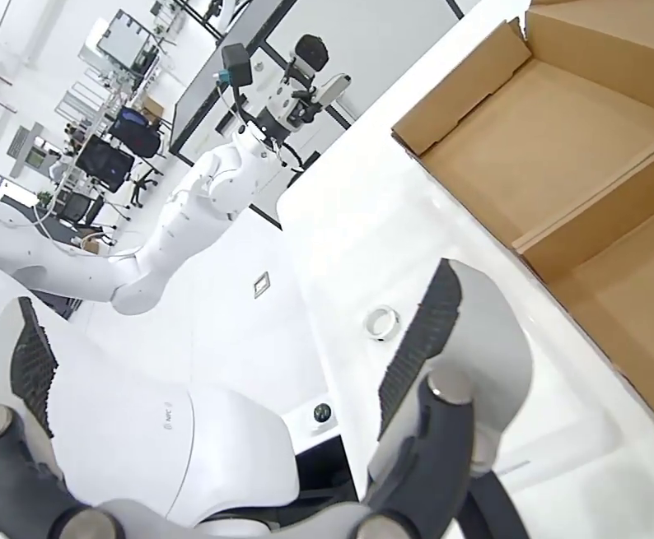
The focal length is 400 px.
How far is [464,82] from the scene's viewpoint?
62.7cm

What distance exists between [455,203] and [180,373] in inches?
96.40

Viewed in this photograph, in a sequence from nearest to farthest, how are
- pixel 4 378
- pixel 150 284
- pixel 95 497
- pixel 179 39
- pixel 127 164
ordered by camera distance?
1. pixel 4 378
2. pixel 95 497
3. pixel 150 284
4. pixel 127 164
5. pixel 179 39

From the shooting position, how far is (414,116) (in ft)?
2.100

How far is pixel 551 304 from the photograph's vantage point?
1.452 ft

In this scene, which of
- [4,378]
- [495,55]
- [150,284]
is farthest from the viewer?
[150,284]

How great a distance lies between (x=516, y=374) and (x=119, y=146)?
4.077m

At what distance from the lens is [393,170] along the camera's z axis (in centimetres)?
71.8

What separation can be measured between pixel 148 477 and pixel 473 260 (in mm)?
469

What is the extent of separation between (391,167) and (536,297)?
0.356 metres

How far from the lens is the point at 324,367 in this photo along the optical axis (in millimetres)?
611

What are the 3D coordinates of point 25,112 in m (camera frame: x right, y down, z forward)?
(-4.247, -2.251, 4.796)

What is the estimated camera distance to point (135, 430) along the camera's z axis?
1.397ft

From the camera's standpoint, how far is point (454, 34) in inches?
31.10

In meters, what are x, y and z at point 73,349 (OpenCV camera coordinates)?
(-0.310, 0.099, 0.425)

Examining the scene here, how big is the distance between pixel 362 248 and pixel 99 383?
1.461 feet

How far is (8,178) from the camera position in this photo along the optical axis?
4.825 meters

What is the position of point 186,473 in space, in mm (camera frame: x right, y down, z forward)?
(-173, 251, 450)

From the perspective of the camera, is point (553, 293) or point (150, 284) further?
point (150, 284)

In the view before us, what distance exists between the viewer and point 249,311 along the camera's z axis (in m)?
2.331

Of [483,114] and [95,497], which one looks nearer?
[95,497]

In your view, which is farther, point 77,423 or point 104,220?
point 104,220

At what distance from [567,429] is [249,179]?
1.591 feet
